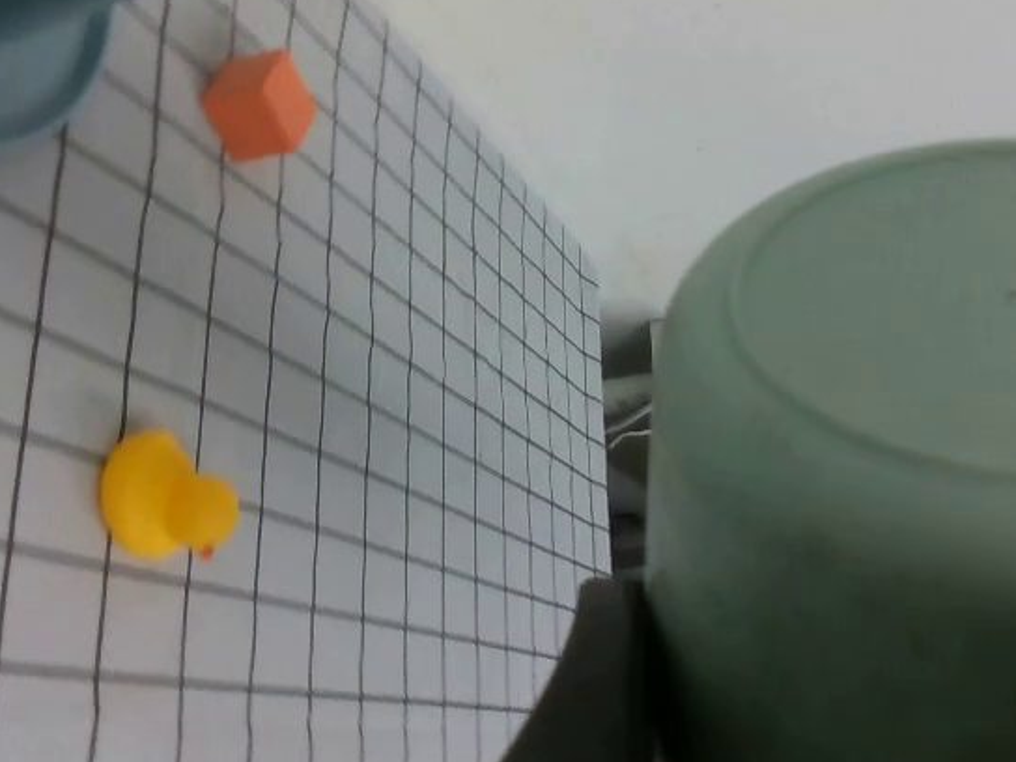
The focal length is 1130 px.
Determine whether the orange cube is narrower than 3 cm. No.
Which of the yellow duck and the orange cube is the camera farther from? The orange cube is farther.
